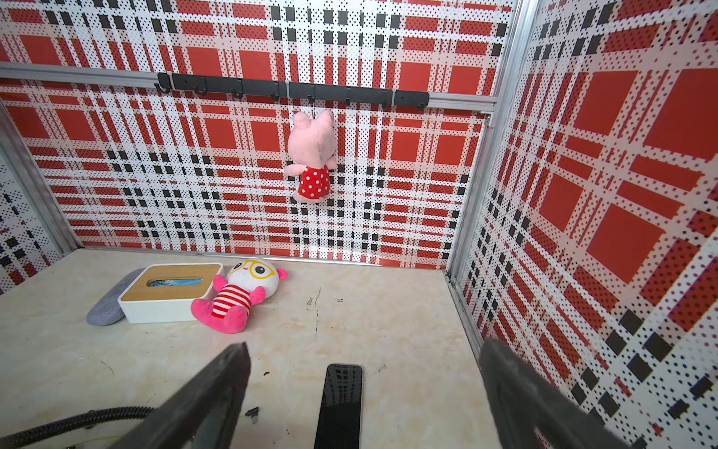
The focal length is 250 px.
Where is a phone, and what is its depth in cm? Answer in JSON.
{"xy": [340, 412], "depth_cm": 42.9}
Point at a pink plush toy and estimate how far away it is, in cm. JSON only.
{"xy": [312, 141], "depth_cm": 55.2}
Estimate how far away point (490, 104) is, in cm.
57.3
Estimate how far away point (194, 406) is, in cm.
6.7
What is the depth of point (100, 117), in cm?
63.4
